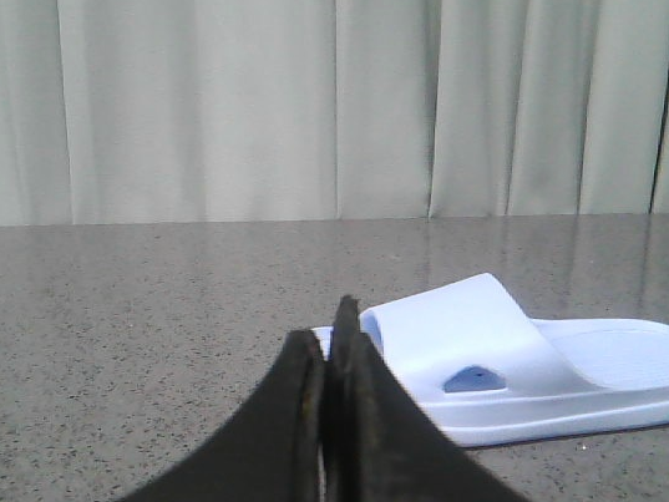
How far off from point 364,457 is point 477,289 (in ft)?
0.922

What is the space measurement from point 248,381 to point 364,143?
16.87 inches

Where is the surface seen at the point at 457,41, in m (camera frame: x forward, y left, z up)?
(0.707, -0.143, 0.243)

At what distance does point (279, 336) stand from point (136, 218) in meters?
0.378

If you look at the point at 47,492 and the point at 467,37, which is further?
the point at 467,37

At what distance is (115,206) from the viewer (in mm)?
727

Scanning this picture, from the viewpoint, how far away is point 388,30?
0.697 meters

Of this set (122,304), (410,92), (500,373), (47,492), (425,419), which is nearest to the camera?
(425,419)

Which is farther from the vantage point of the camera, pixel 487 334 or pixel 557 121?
pixel 557 121

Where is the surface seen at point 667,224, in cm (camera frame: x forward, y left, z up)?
(74.3, -40.2, 3.2)

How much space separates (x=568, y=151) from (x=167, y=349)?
1.871ft

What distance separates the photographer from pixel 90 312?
1.566 feet

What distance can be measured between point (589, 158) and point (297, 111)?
1.222 feet

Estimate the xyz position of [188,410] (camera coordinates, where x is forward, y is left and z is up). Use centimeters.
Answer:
(33.8, 8.0, -8.7)

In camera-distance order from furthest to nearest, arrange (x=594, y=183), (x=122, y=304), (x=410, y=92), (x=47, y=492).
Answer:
(x=594, y=183) > (x=410, y=92) > (x=122, y=304) > (x=47, y=492)

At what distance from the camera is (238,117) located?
2.325 ft

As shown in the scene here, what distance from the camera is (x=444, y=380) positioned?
0.305 m

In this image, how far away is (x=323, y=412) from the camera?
0.108 meters

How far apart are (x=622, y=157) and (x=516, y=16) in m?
0.226

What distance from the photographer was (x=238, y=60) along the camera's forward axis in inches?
27.13

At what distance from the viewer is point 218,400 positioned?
0.348 meters

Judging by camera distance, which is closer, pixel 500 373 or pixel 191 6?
pixel 500 373

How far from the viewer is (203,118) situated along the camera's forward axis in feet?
2.314
